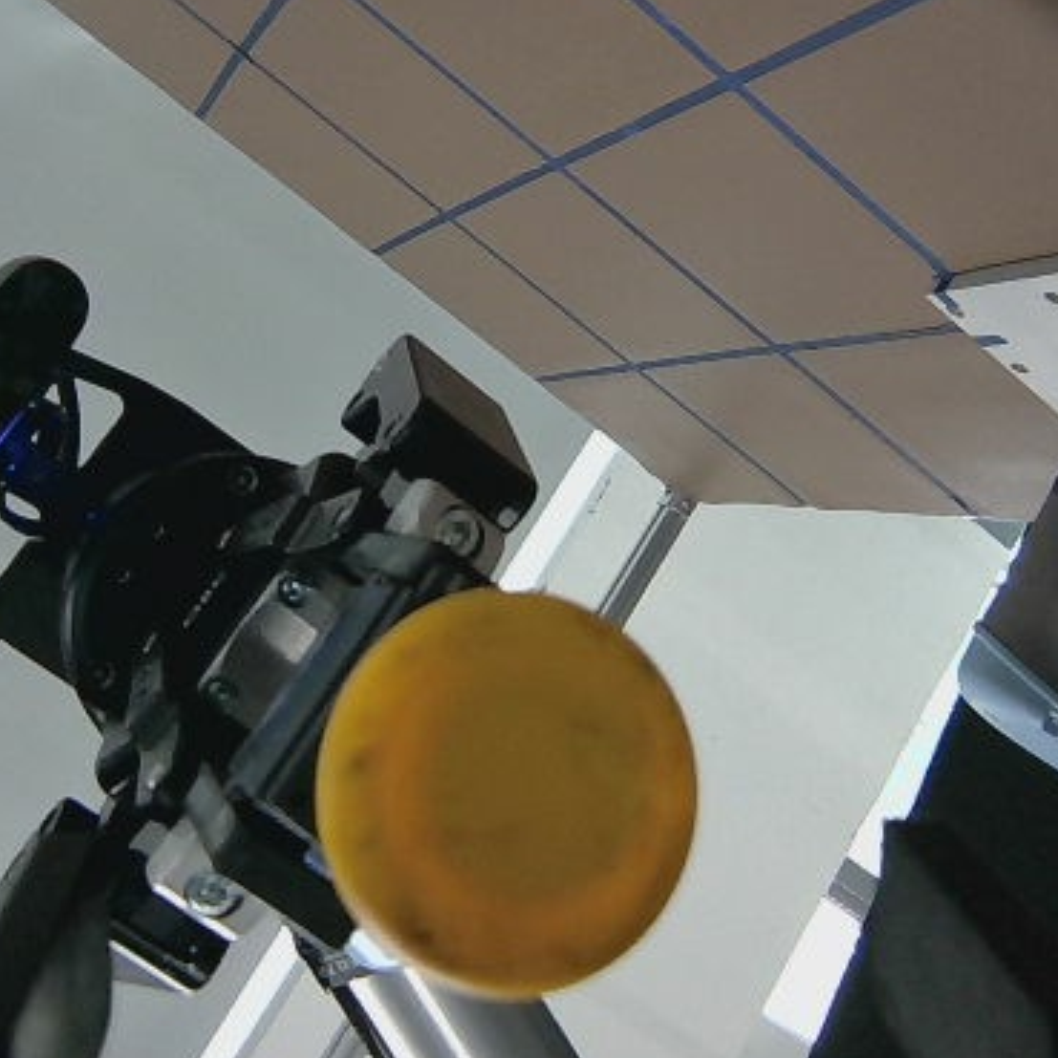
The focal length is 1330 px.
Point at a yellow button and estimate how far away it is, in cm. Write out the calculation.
Location: (506, 764)
Edges: (418, 968), (594, 617)
Size in pixels = √((594 - 418)² + (968 - 617)²) = 393 px
Physical size ≈ 4.1 cm
Distance = focal length × physical size / size in pixels = 1330 × 4.1 / 393 = 13.9 cm
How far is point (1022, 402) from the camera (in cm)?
93.3
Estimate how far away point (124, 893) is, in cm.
22.2
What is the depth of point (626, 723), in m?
0.145
